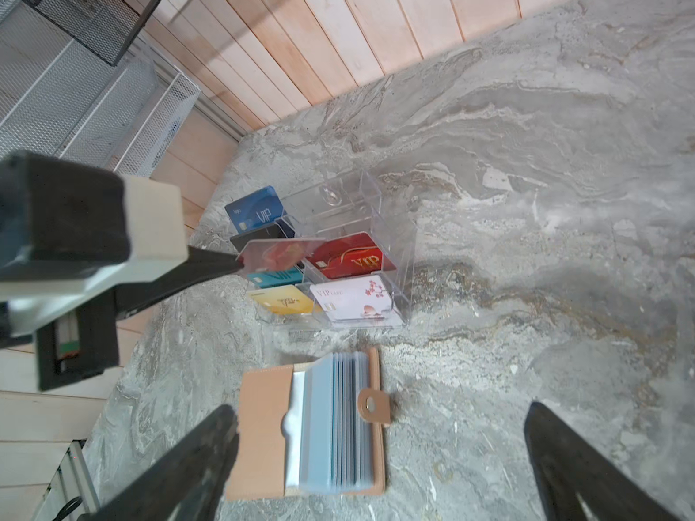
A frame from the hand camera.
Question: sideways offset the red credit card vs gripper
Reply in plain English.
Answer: The left/right displacement of the red credit card relative to the tool tip is 1.0 in left.

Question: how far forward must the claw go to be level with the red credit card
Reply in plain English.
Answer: The forward offset of the red credit card from the gripper's fingertips along the approach axis is 6.9 in.

